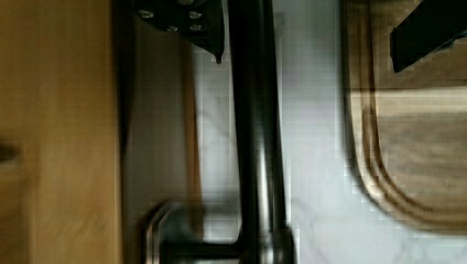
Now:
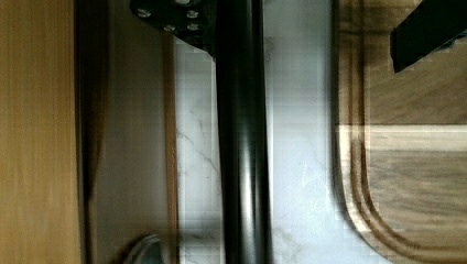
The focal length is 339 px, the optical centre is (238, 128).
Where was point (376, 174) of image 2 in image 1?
[387, 140]
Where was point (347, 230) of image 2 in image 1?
[361, 196]
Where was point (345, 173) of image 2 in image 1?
[357, 139]
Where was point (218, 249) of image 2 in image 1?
[238, 218]
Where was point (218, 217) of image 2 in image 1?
[236, 191]
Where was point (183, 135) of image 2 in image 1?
[201, 114]
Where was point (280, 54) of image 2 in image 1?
[290, 30]
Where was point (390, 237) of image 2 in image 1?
[403, 201]
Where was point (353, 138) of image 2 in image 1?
[364, 105]
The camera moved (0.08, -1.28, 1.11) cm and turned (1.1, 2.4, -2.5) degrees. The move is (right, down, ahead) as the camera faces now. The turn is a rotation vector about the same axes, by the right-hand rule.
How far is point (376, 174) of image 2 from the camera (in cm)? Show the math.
Same point in image 1: (387, 140)
Lens distortion: small
Corrected for the turn = (387, 140) rotated by (-1.1, -2.4, 2.5) degrees = (370, 152)
Parallax in y = 152 - 174 = -22 px
Pixels from centre = 152 - 128 = 24 px
Depth = (focal length * move down - pixels from centre * move ahead) / parallax = (339 * (-1.28) - 24 * 1.11) / (-22) = (-433.92 - 26.64) / (-22) = -460.56 / (-22) = 20.9 cm
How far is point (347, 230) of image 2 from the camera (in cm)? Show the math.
Same point in image 1: (361, 196)
Lens distortion: small
Corrected for the turn = (361, 196) rotated by (-1.1, -2.4, 2.5) degrees = (342, 207)
Parallax in y = 207 - 230 = -23 px
Pixels from centre = 207 - 128 = 79 px
Depth = (focal length * move down - pixels from centre * move ahead) / parallax = (339 * (-1.28) - 79 * 1.11) / (-23) = (-433.92 - 87.69) / (-23) = -521.61 / (-23) = 22.7 cm
